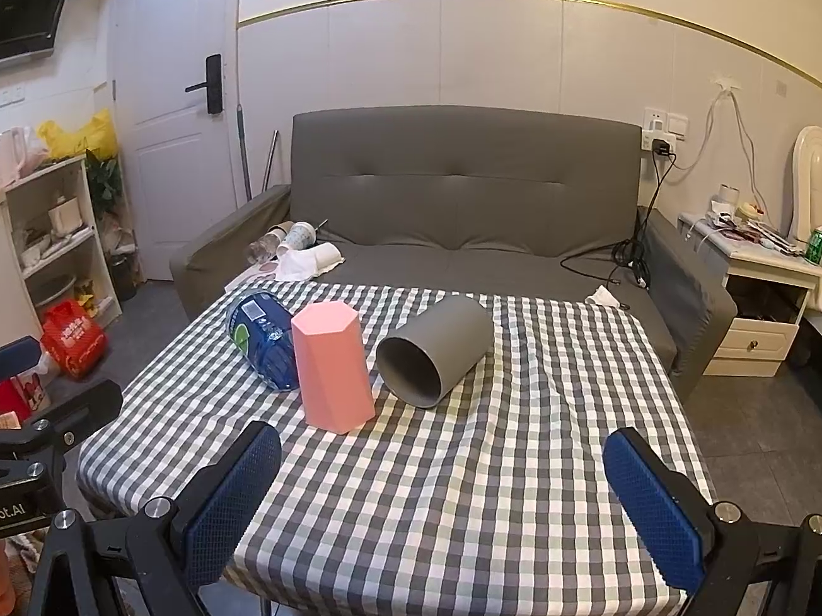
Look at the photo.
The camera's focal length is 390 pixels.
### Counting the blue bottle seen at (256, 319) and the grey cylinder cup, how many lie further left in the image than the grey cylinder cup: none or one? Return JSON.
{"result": "one"}

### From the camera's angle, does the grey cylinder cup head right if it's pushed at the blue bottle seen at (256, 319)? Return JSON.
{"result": "no"}

